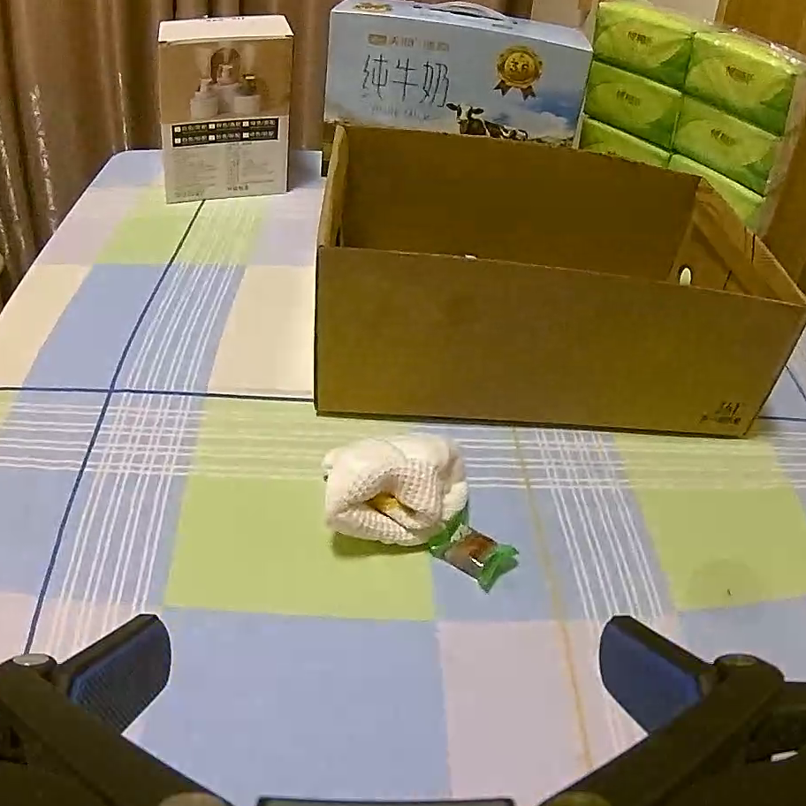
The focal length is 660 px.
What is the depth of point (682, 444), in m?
0.460
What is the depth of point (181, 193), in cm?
63.1
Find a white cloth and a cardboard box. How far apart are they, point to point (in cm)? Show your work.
White cloth: at (391, 491), depth ≈ 35.7 cm
Cardboard box: at (490, 280), depth ≈ 36.5 cm
Offset in the image plane ≈ 13.2 cm
Depth offset = 36.5 - 35.7 = 0.8 cm
Distance = √(offset in the image plane² + depth offset²) = √(13.2² + 0.8²) = 13.2 cm
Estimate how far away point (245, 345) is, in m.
0.489
